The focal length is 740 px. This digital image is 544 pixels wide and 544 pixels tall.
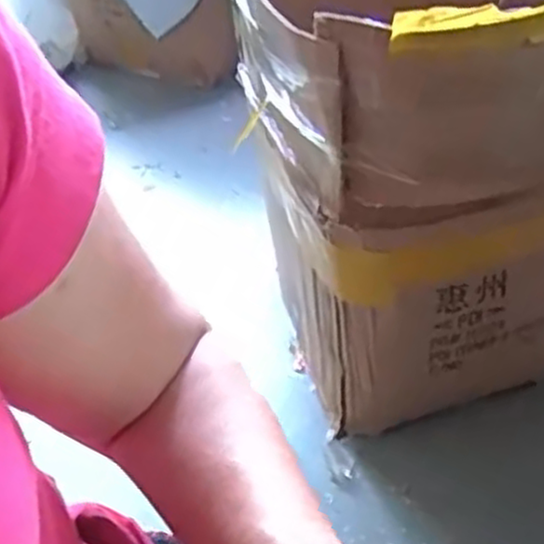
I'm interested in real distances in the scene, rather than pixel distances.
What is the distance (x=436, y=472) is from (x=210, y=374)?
759 millimetres

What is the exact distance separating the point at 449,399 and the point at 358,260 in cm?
35.2

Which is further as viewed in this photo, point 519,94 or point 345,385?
point 345,385

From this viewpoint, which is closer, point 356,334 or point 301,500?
point 301,500

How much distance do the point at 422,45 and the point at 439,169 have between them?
0.155m

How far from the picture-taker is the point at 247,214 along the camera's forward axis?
63.67 inches

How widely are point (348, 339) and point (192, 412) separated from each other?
0.610 meters

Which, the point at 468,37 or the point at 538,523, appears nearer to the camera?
the point at 468,37

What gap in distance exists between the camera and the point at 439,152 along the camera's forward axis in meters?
0.786

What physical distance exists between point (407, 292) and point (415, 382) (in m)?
0.193

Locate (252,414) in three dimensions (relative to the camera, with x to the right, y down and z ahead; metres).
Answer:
(-0.008, 0.067, 0.345)

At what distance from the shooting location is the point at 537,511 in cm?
96.3

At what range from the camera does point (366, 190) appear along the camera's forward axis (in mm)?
845

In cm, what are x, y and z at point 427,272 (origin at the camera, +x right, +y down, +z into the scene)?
(18.3, 0.1, 84.5)

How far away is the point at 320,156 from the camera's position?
82.6cm

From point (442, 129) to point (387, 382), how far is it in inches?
14.02

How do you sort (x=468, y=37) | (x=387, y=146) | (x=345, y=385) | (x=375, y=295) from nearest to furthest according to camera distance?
1. (x=468, y=37)
2. (x=387, y=146)
3. (x=375, y=295)
4. (x=345, y=385)

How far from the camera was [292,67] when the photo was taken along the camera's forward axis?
76.6cm

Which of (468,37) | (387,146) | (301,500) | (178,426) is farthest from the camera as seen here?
(387,146)

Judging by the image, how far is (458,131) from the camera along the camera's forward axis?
0.769m

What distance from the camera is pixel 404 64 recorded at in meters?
0.710

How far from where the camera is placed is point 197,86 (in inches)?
74.94

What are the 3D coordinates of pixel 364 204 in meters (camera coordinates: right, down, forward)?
(0.111, -0.079, 0.867)
